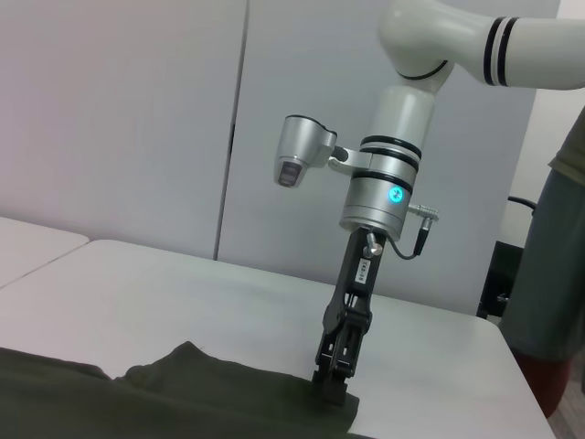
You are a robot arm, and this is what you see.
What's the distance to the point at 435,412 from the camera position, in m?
The depth is 0.527 m.
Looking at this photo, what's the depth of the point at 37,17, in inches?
Estimated at 30.9 in.
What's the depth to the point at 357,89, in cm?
I'd estimate 75.5 cm.
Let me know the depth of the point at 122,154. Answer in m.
About 0.817 m.
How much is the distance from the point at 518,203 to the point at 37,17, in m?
That's roughly 2.002 m.
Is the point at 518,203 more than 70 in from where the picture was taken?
yep
